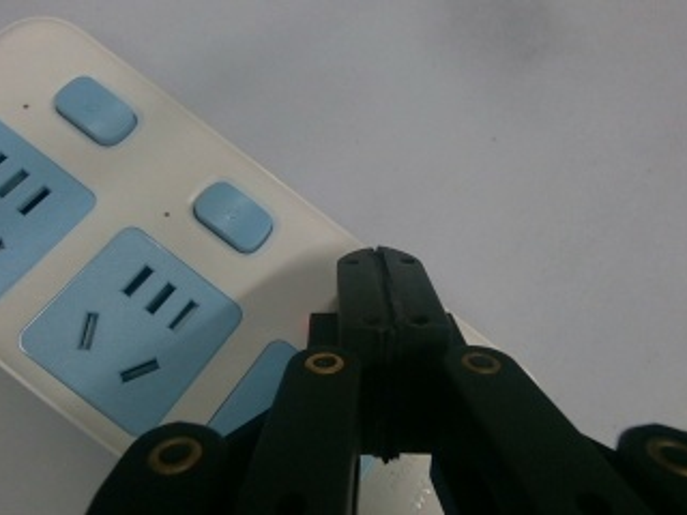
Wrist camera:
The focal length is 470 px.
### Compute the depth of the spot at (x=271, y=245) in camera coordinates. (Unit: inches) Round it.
4 inches

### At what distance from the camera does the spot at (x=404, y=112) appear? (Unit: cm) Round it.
17 centimetres

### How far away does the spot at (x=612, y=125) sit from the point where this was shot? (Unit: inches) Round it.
7 inches

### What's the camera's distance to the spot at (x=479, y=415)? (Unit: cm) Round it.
6 centimetres

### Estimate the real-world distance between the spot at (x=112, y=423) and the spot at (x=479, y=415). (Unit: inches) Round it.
3 inches

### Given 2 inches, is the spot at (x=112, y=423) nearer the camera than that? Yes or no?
no

